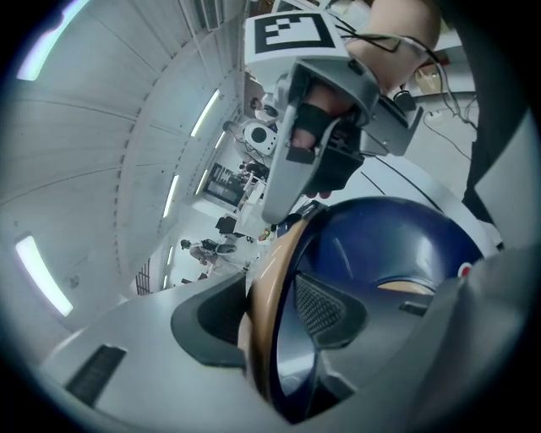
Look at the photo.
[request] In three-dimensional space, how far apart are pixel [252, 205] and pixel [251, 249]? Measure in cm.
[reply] Straight-line distance, pixel [252, 205] to pixel [251, 249]: 181.8 cm.
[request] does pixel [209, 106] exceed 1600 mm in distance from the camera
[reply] yes
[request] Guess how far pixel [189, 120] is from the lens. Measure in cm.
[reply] The estimated depth of pixel [189, 120] from the camera is 243.5 cm.
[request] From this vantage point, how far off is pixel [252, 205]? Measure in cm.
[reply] Pixel [252, 205] lies at roughly 169.5 cm from the camera.
